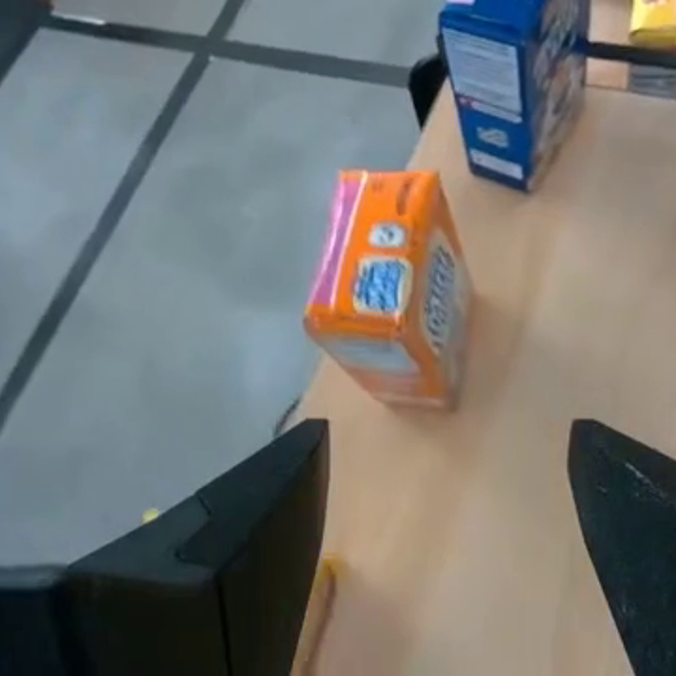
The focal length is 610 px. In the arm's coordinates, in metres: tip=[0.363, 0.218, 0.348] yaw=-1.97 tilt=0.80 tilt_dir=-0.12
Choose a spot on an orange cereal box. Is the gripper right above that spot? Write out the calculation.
Orange cereal box: pixel (387, 307)
Where the gripper would land: (541, 548)
Error right in the image ≈ -0.038 m
Error up in the image ≈ 0.073 m
Image right, in the arm's axes = (cos(yaw), sin(yaw)) = (cos(-1.97), sin(-1.97)) = (-0.389, -0.921)
Image up, in the arm's axes = (-sin(yaw), cos(yaw)) = (0.921, -0.389)
Move = error right * image right + error up * image up = -0.038 * (-0.389, -0.921) + 0.073 * (0.921, -0.389) = (0.082, 0.007) m
Goal = tip + move = (0.363, 0.218) + (0.082, 0.007) = (0.445, 0.225) m
Length of the move = sqrt(0.082^2 + 0.007^2) = 0.082 m
Lined up (within 0.02 m)? 0.082 >= 0.02, so no
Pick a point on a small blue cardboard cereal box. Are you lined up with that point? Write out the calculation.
Small blue cardboard cereal box: pixel (513, 38)
Where the gripper would land: (541, 548)
Error right in the image ≈ 0.016 m, after correcting for the viewing angle (in raw pixels, the point is left of the landing spot)
Error up in the image ≈ 0.191 m
Image right, in the arm's axes = (cos(yaw), sin(yaw)) = (cos(-1.97), sin(-1.97)) = (-0.389, -0.921)
Image up, in the arm's axes = (-sin(yaw), cos(yaw)) = (0.921, -0.389)
Move = error right * image right + error up * image up = 0.016 * (-0.389, -0.921) + 0.191 * (0.921, -0.389) = (0.170, -0.089) m
Goal = tip + move = (0.363, 0.218) + (0.170, -0.089) = (0.533, 0.129) m
Length of the move = sqrt(0.170^2 + (-0.089)^2) = 0.192 m
Lined up (within 0.02 m)? 0.192 >= 0.02, so no
